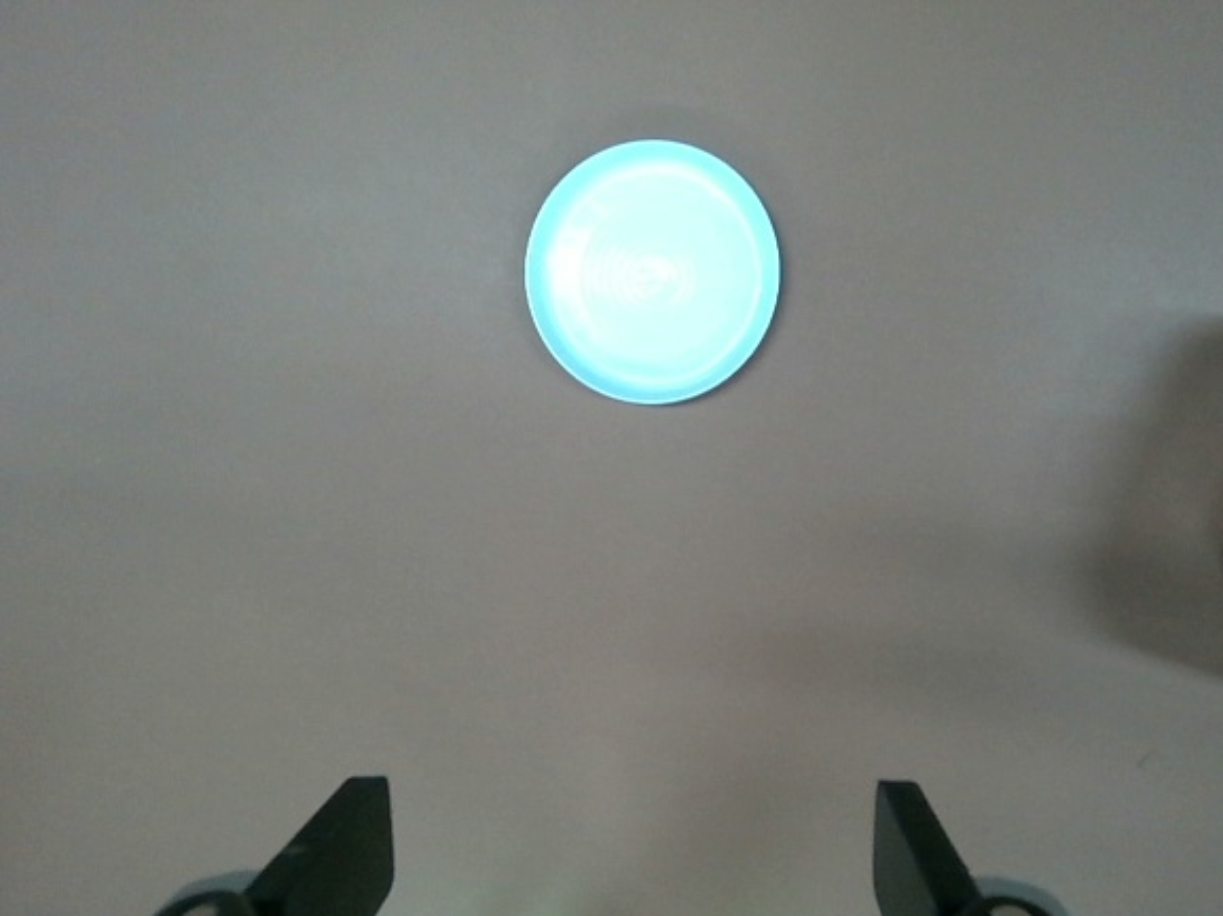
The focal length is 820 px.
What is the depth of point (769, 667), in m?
0.66
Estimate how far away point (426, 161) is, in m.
0.61
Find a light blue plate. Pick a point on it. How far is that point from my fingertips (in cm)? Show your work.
Where the fingertips would meet: at (632, 826), depth ≈ 16.4 cm
Light blue plate: at (650, 248), depth ≈ 59.8 cm
Forward = object depth − fingertip depth = 59.8 − 16.4 = 43.4 cm
Right of the fingertips ≈ -1.4 cm
Down from the fingertips ≈ -25.8 cm
Total distance = √(forward² + right² + down²) = √(43.4² + (-1.4)² + (-25.8)²) = 50.5 cm
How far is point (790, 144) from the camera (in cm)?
58.7
